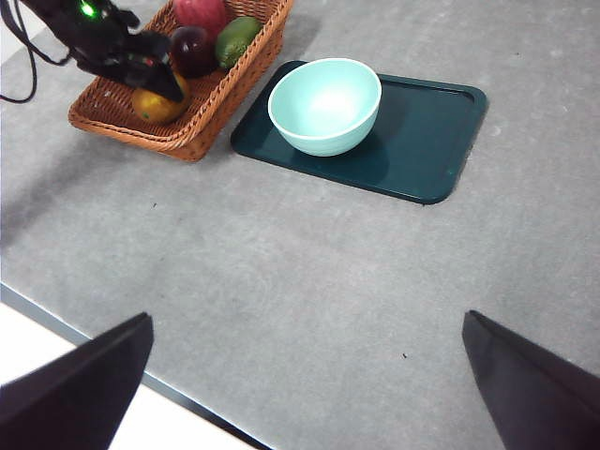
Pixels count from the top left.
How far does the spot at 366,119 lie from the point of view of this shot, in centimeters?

That's 41.0 centimeters.

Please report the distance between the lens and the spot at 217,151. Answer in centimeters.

Around 51.5 centimeters.

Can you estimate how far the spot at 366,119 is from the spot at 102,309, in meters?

Roughly 0.323 meters in a straight line.

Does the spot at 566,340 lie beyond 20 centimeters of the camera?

yes

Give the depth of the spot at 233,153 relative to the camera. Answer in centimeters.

50.8 centimeters from the camera.

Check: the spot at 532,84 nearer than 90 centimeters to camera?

yes

